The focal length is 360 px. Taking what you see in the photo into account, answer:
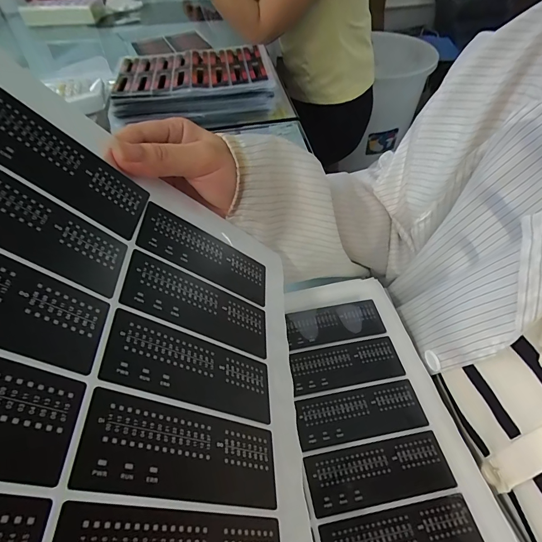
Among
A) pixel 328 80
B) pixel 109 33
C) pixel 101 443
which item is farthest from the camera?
pixel 109 33

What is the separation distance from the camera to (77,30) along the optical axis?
116.9 cm

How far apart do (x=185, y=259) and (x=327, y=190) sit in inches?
5.27

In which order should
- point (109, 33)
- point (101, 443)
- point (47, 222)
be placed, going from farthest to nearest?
point (109, 33) → point (47, 222) → point (101, 443)

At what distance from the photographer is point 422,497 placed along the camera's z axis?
0.23 meters

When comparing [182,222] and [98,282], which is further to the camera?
[182,222]

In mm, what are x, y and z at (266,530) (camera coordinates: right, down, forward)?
(-2, 114, 159)

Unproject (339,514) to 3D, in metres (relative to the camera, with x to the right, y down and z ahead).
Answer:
(0.042, 0.152, 0.225)

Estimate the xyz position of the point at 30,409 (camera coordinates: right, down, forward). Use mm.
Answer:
(-82, 47, 123)

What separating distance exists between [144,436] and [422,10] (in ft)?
8.67

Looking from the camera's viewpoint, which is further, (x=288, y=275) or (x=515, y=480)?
(x=288, y=275)

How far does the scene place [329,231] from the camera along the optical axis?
0.982ft

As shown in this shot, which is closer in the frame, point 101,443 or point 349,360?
point 101,443

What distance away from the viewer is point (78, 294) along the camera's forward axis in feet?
0.52

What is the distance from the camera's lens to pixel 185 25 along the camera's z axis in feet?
3.47

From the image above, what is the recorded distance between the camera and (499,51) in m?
0.24

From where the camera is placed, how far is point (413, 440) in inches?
9.89

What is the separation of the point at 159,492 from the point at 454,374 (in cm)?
21.6

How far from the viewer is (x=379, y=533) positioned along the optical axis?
21.8 centimetres

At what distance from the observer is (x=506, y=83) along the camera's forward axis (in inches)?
9.16

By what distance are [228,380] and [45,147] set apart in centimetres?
14.7

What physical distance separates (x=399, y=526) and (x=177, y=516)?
6.05 inches

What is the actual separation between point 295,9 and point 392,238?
731mm
